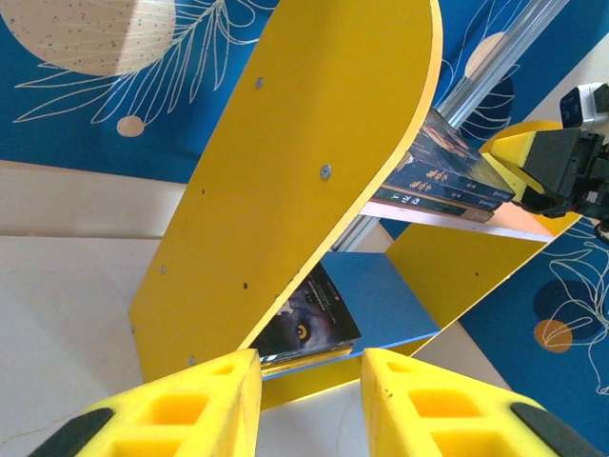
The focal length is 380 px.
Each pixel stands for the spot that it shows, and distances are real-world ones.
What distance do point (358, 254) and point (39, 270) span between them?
53.4cm

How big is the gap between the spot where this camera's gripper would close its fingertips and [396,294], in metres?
0.658

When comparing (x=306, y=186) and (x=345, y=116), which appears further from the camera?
(x=306, y=186)

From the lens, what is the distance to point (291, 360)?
1.458 ft

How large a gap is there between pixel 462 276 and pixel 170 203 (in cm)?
54.9

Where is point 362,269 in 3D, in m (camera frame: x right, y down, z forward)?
(0.109, 0.080, 0.717)

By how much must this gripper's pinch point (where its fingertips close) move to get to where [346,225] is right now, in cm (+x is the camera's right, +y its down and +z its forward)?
(2.8, -3.7, 17.5)

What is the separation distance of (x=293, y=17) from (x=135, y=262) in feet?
1.576

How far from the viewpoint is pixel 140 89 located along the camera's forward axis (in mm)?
491

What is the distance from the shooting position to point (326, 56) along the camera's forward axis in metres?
0.280

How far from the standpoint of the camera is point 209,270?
38.5cm

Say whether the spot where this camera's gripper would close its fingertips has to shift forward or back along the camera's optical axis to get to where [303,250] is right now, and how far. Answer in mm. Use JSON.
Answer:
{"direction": "forward", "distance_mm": 192}

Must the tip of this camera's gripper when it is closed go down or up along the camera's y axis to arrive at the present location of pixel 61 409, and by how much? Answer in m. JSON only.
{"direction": "down", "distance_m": 0.173}

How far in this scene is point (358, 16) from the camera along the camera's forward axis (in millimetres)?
260

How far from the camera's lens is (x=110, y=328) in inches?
20.57

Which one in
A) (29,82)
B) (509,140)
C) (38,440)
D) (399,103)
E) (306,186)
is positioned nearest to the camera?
(399,103)

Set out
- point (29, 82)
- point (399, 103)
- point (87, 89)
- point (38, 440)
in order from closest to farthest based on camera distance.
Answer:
point (399, 103), point (38, 440), point (29, 82), point (87, 89)

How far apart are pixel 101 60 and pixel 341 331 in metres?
0.449

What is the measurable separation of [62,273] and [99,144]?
0.648ft

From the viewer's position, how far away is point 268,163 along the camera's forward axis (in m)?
0.323

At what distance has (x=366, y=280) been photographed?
702mm

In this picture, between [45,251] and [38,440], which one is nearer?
[38,440]

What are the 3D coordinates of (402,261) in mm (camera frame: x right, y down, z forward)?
(207, 71, 793)

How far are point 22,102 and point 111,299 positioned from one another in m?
0.285

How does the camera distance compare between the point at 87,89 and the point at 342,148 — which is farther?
the point at 87,89

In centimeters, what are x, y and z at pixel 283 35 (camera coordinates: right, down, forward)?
(-1.9, -16.5, 32.0)

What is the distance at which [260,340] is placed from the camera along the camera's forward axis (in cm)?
40.9
